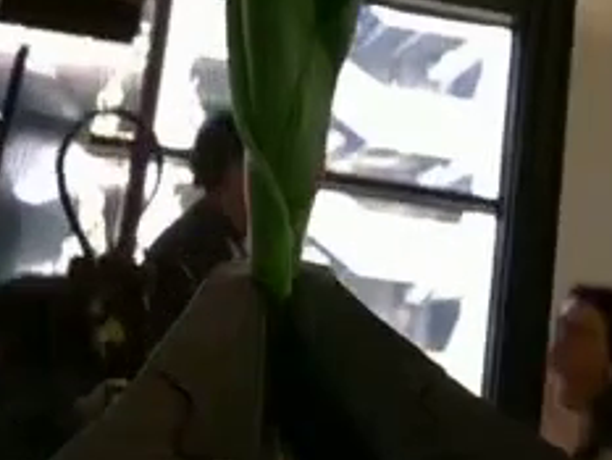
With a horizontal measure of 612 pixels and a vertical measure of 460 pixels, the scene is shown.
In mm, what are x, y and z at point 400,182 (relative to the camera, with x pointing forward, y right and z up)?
(3624, 379, 203)

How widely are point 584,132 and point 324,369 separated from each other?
346.8 centimetres

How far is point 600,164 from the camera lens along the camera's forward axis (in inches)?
132.38

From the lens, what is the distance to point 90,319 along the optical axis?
0.505 meters

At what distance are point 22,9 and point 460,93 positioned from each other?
6.085 ft

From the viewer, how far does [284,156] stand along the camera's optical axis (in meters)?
0.099

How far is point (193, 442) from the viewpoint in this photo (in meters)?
0.064

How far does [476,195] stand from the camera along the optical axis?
3.679 meters

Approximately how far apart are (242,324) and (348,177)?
11.511 feet

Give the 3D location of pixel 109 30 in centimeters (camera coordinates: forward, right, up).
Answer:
(324.4, -78.2, 78.7)

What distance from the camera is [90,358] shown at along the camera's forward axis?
1.646 ft

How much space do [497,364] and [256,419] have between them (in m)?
0.670

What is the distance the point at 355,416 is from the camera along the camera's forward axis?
2.75 inches

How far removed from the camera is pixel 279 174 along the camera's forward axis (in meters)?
0.099

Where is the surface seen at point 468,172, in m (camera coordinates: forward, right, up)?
(3.678, 0.667, 0.250)

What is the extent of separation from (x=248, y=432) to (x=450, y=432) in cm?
1.5

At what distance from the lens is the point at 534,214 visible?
706mm
